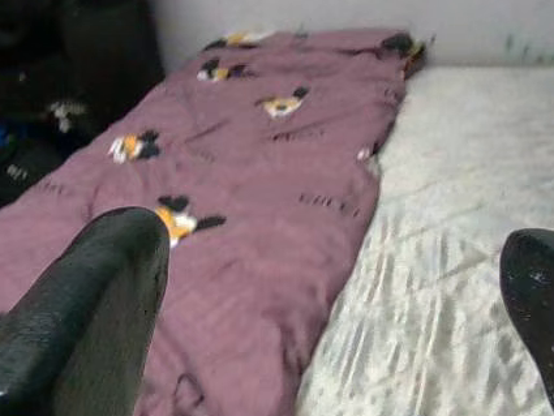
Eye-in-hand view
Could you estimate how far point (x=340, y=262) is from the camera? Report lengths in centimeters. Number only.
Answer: 67.7
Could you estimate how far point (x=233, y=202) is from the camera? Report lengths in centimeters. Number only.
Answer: 82.4
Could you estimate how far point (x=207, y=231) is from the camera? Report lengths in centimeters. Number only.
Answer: 76.7
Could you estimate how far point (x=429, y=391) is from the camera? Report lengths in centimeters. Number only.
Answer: 50.6
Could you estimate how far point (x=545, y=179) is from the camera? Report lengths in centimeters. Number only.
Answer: 80.3
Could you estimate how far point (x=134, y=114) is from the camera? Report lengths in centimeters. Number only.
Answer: 117.8
